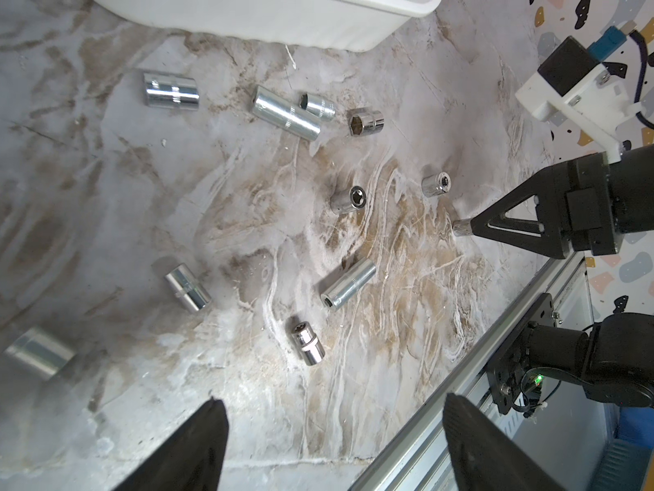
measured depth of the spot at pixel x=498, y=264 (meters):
0.358
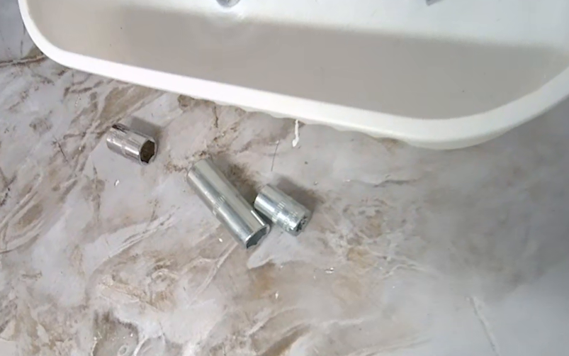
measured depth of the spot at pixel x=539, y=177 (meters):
0.206
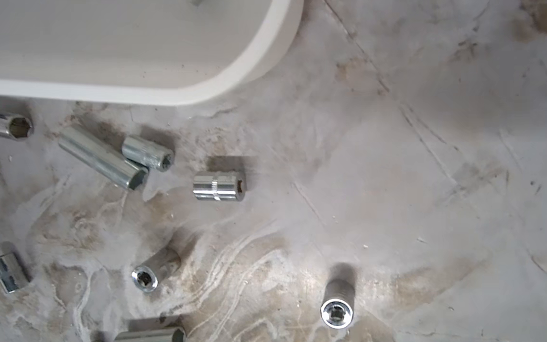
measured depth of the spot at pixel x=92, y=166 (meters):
0.212
